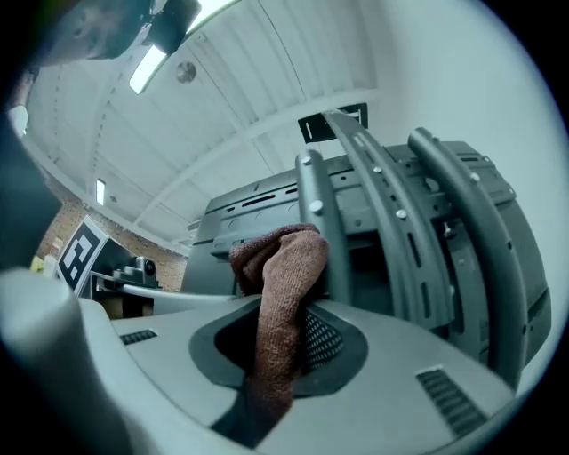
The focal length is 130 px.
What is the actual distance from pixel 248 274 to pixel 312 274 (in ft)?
0.169

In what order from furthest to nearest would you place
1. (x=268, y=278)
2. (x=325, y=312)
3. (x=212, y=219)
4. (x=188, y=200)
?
1. (x=188, y=200)
2. (x=212, y=219)
3. (x=268, y=278)
4. (x=325, y=312)

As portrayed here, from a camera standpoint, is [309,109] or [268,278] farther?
[309,109]

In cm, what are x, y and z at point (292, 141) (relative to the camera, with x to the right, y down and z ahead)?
(9.0, -100.0, 142.6)

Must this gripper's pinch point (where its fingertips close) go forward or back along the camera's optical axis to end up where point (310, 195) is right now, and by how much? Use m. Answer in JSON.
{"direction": "forward", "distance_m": 0.040}

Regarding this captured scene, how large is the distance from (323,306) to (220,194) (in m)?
2.449

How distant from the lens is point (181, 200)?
7.311 feet

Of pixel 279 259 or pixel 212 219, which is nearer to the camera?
pixel 279 259

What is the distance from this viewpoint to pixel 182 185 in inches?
75.18

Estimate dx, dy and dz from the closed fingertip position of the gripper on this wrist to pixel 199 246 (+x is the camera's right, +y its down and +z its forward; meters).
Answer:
(-0.287, 0.018, 0.310)

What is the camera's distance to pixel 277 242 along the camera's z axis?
105 millimetres

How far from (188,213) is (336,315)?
11.007 feet

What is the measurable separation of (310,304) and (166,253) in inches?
193.42

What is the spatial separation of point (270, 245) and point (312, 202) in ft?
0.229

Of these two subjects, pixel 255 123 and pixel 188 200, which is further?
pixel 188 200

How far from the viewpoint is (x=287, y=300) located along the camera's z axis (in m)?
0.080

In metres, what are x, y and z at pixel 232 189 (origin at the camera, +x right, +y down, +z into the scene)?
(-0.851, -0.601, 2.074)

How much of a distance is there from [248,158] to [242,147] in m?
0.166

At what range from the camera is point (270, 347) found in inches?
2.68

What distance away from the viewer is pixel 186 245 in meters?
3.661

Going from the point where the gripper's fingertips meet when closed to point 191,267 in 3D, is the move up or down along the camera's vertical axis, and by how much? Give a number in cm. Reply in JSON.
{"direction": "down", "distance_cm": 8.6}

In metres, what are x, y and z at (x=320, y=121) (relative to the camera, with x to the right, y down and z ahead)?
(0.130, -0.380, 0.402)

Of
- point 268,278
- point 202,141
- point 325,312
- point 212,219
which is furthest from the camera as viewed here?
point 202,141

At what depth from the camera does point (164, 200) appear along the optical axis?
217.8 centimetres

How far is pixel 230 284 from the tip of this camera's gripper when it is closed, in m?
0.237

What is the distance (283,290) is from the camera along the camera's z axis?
8.3cm

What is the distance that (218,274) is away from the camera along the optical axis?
12.75 inches
